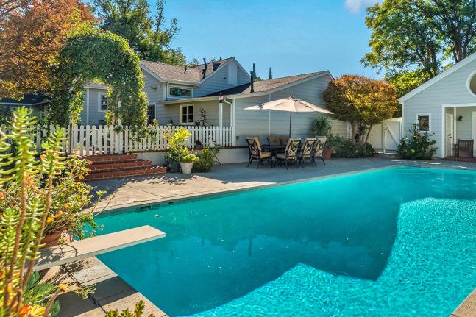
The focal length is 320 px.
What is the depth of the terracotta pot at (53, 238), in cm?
355.7
